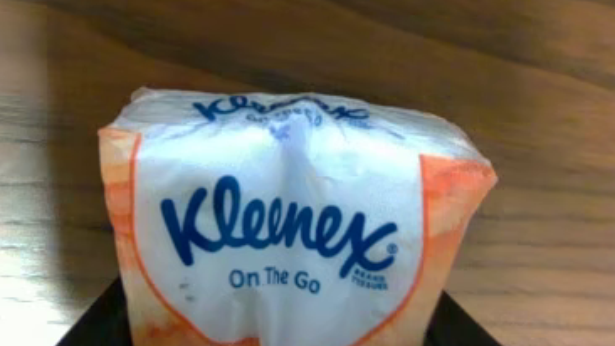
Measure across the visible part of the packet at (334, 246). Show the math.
True size ≈ 4.2 cm
Opposite edges: (116, 246), (457, 246)
Size in the image = 457 - 116 = 341 px
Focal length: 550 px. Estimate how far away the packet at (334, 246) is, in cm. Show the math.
Depth = focal length · true size / size in the image = 550 · 4.2 / 341 = 6.8 cm
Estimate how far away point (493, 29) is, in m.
0.101
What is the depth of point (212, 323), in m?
0.066
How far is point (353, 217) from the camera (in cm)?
6.5
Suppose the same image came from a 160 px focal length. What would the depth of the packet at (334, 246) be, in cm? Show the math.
Depth = focal length · true size / size in the image = 160 · 4.2 / 341 = 2.0 cm
